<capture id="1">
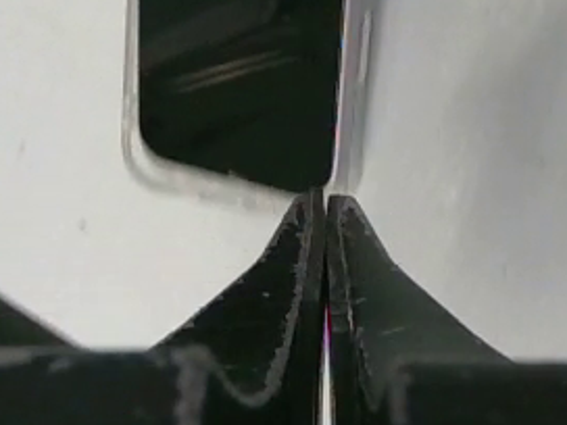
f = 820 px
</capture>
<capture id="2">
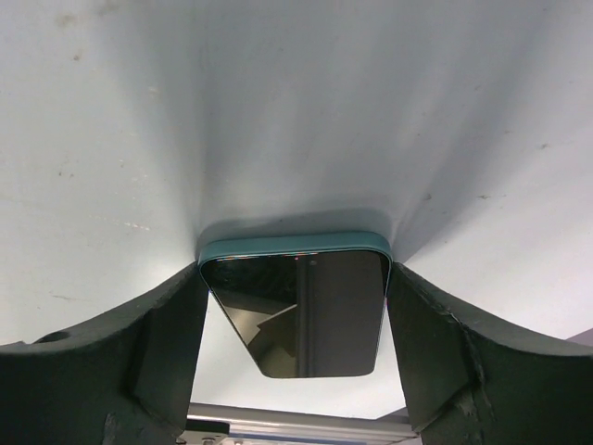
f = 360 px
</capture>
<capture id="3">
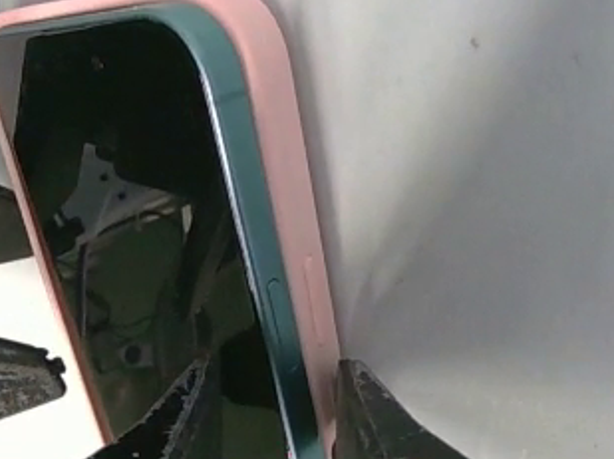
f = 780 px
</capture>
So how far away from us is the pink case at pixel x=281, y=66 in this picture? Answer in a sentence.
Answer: The pink case at pixel x=281, y=66 is at a depth of 12.8 centimetres.
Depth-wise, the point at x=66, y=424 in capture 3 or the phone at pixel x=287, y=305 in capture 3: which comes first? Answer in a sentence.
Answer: Of the phone at pixel x=287, y=305 in capture 3 and the point at x=66, y=424 in capture 3, the one nearer the lens is the phone at pixel x=287, y=305 in capture 3.
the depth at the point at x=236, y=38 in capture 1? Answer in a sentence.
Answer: Along the camera's viewing axis, the point at x=236, y=38 in capture 1 is 23.6 centimetres out.
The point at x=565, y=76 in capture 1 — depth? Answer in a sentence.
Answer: The point at x=565, y=76 in capture 1 sits 20.7 centimetres from the camera.
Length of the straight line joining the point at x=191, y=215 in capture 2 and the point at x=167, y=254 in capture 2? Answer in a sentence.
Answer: Between the point at x=191, y=215 in capture 2 and the point at x=167, y=254 in capture 2, the distance is 2.7 centimetres.
